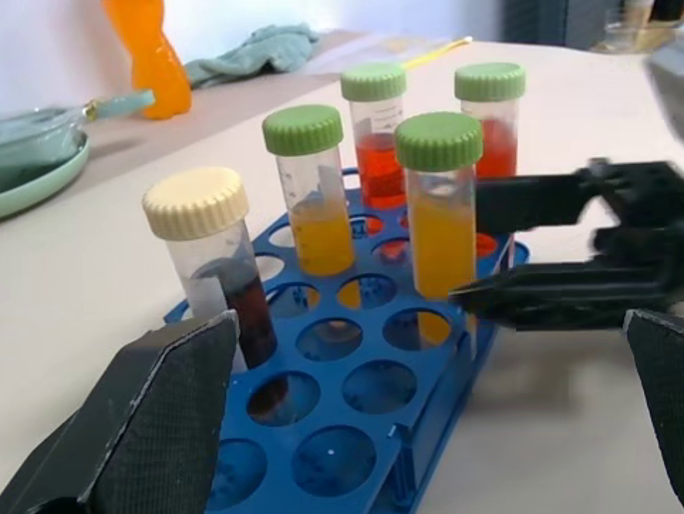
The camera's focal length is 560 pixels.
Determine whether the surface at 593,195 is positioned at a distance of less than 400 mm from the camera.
Yes.
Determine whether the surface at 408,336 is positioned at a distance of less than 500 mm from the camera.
Yes.
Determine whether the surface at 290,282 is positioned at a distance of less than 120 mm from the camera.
No.
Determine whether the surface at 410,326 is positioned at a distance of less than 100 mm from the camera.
No.
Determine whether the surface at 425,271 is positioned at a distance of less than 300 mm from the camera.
Yes.
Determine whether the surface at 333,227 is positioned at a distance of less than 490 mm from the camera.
Yes.
